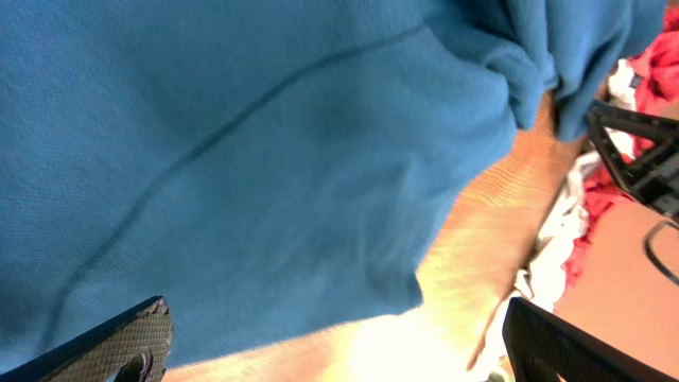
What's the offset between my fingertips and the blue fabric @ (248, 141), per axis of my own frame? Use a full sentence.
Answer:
The move that takes the tool tip to the blue fabric, in its own frame, is 0.033 metres to the left, 0.033 metres up and 0.052 metres forward.
